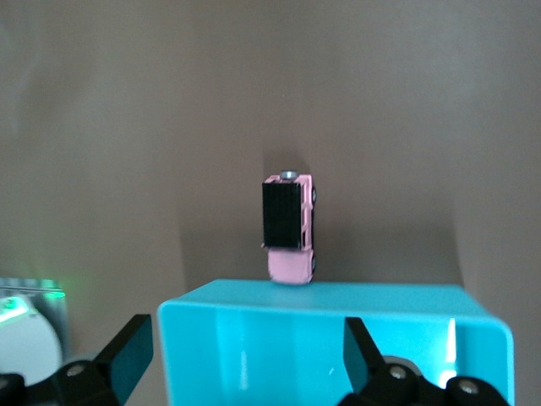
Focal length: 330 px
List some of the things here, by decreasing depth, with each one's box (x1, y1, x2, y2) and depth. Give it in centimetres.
- blue plastic bin: [158, 280, 514, 406]; 43.5 cm
- pink toy car: [262, 170, 317, 284]; 34.2 cm

